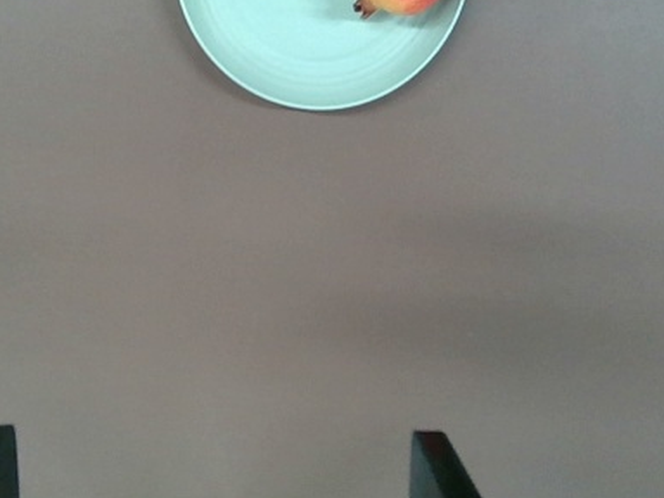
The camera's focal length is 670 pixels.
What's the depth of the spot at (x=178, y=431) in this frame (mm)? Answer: 636mm
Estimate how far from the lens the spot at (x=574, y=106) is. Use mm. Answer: 568mm
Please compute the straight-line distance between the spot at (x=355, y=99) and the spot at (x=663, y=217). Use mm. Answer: 288mm
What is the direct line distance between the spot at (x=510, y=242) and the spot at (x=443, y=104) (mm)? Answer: 137mm
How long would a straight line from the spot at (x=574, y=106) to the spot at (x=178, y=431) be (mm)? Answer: 457mm
